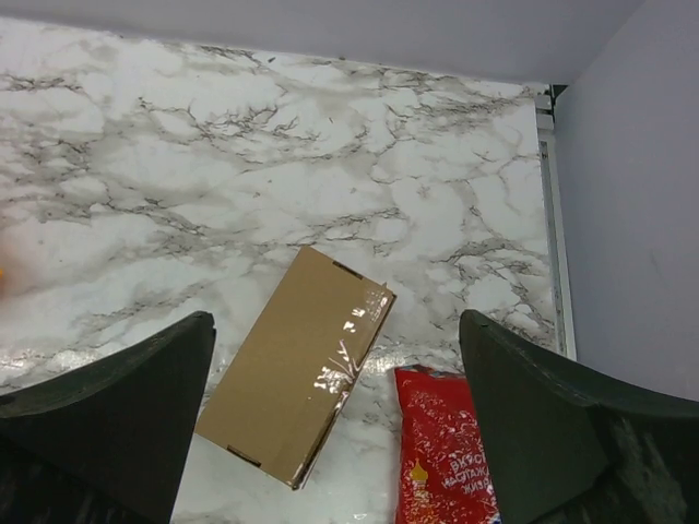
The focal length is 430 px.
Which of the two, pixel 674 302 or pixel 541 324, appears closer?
pixel 674 302

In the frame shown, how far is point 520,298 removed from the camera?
0.458 m

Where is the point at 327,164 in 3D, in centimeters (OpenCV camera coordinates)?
(-2.8, -11.0, 47.1)

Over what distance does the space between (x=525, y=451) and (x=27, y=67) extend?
0.589 meters

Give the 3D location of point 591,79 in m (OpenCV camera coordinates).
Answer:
(0.282, -0.218, 0.500)

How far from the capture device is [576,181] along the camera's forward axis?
514 millimetres

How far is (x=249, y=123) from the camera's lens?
473 mm

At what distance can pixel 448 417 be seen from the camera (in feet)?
1.238

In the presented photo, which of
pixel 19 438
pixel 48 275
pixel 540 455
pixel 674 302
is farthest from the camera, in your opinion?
pixel 48 275

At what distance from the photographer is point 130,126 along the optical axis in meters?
0.454

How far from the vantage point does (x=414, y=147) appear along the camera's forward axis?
49.1cm

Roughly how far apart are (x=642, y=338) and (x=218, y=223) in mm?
425

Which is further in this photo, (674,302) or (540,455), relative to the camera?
(674,302)

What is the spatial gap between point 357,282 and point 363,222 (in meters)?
0.096

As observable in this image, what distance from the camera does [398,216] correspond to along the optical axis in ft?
1.527

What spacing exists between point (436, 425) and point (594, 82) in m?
0.426

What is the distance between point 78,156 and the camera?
0.438 meters
